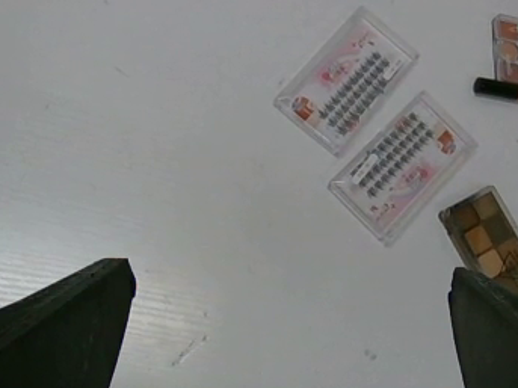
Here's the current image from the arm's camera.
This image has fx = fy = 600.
Panning which way, left or right, would carry the long palette at pixel (500, 251) out of view before it ever reaches the centre? -> left
Which thirds line could the long palette at pixel (500, 251) reach without crossing the centre of the frame: right or left? -> right
